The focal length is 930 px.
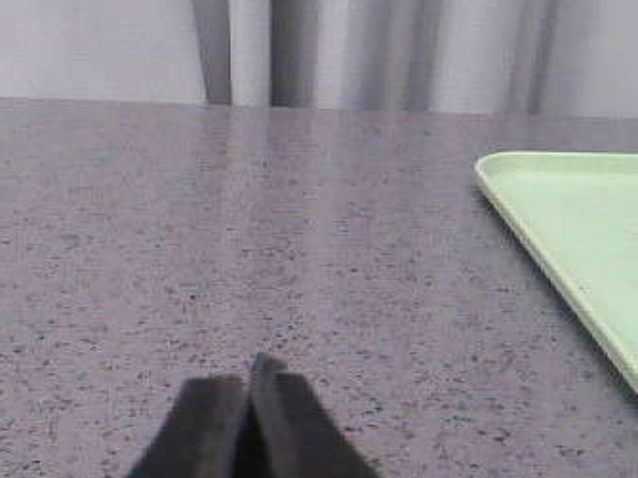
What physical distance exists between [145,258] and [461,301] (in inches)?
5.19

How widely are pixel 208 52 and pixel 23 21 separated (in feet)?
0.413

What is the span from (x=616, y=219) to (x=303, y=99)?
27.0 cm

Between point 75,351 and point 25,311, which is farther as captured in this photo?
point 25,311

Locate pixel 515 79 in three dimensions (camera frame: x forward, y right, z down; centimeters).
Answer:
(67.9, 13.9, -11.4)

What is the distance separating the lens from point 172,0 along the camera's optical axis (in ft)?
2.006

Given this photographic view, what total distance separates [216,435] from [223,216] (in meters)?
0.348

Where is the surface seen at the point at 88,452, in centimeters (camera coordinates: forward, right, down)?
(26.4, -6.6, 6.1)

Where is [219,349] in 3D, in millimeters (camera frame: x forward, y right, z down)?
(324, -35, 39)

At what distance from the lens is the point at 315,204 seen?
1.530 ft

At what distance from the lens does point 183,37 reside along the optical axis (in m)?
0.622

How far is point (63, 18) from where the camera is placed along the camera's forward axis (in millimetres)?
611

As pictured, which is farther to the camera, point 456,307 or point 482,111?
point 482,111

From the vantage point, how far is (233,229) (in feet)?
1.404

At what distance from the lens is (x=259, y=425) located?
10.7 cm

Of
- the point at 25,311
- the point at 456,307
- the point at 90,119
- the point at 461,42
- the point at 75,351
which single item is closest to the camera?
the point at 75,351

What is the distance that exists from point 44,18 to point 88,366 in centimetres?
37.3

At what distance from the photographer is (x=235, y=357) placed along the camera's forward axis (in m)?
0.320

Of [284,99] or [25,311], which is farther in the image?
[284,99]

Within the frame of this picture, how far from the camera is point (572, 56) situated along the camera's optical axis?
0.672 m

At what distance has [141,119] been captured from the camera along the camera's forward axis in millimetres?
595

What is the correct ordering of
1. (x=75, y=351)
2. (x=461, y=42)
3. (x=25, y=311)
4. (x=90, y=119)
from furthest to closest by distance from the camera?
(x=461, y=42) → (x=90, y=119) → (x=25, y=311) → (x=75, y=351)

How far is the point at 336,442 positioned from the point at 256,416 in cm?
1.4
